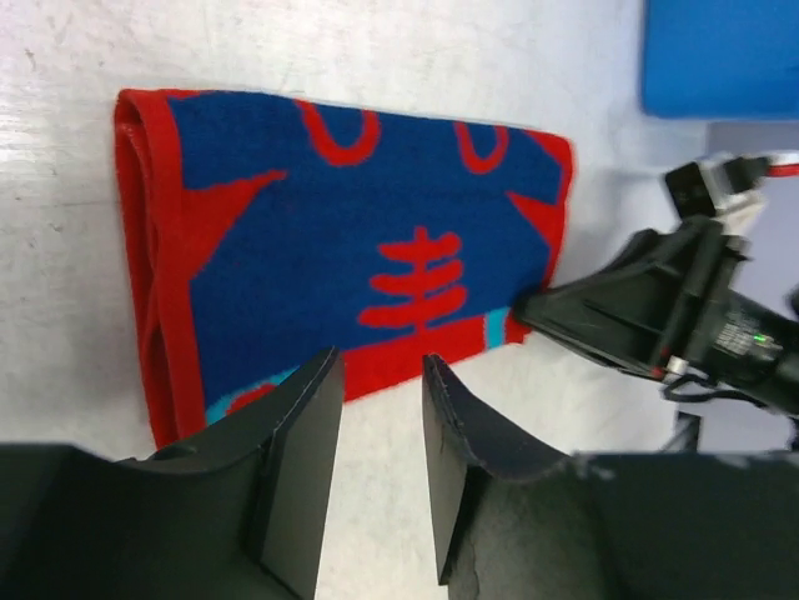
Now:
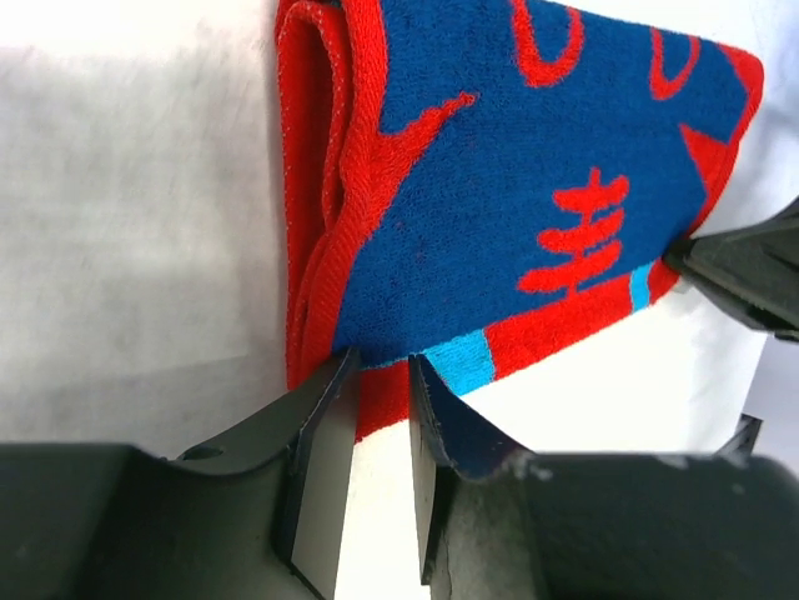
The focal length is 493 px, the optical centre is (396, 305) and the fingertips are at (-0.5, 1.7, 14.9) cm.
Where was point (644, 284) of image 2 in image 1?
[500, 324]
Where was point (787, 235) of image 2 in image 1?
[601, 290]
